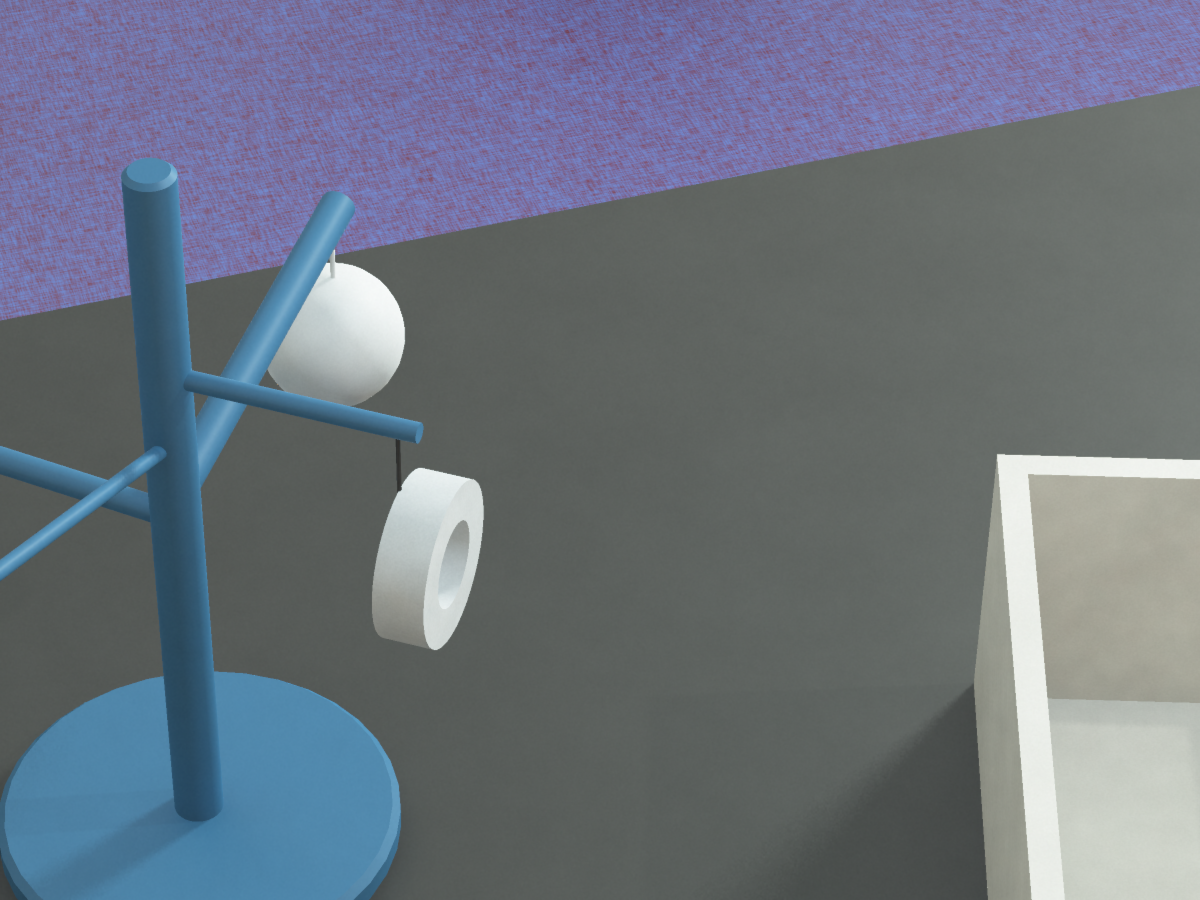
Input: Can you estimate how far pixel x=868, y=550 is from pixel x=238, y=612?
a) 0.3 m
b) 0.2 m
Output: a) 0.3 m
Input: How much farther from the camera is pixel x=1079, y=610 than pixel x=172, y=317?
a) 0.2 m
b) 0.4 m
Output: a) 0.2 m
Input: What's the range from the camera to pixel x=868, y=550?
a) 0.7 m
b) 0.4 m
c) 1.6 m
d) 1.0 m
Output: c) 1.6 m
